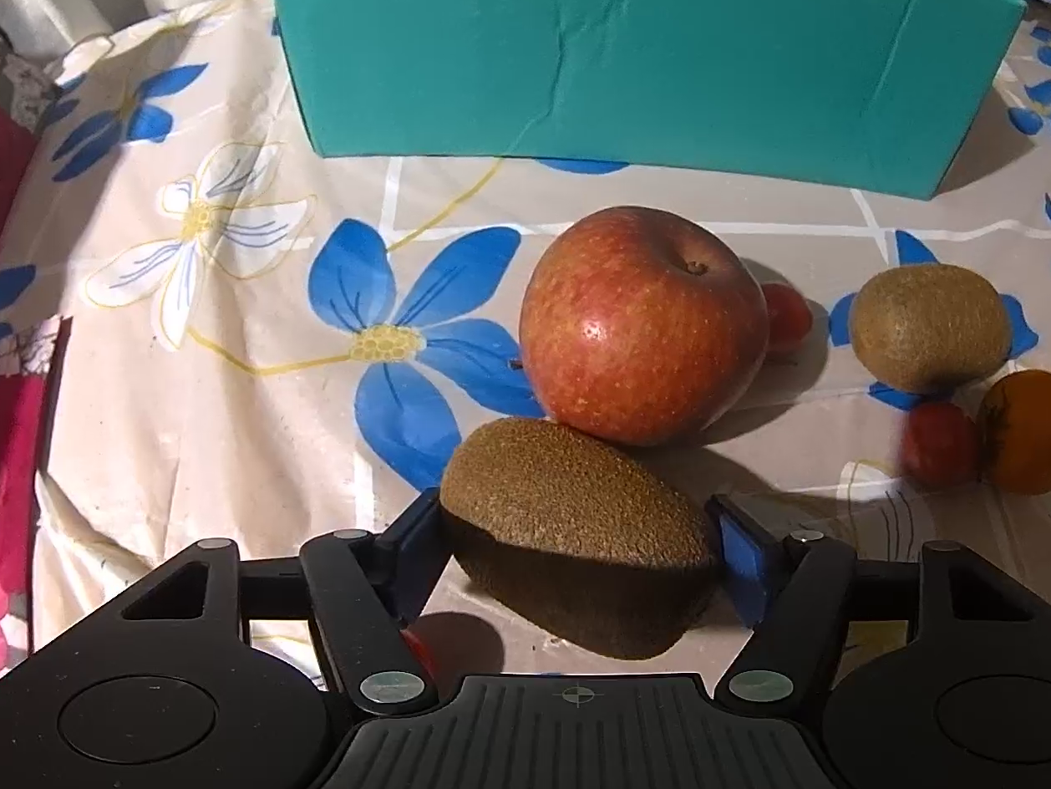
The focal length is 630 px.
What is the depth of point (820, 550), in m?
0.09
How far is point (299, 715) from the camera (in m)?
0.05
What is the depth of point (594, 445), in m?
0.15
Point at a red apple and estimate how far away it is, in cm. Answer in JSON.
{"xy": [642, 326], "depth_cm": 14.0}
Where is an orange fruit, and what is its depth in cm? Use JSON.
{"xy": [1034, 430], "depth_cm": 15.4}
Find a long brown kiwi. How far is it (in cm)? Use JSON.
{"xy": [575, 518], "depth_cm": 12.1}
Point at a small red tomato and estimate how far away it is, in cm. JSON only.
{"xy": [788, 318], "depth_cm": 19.0}
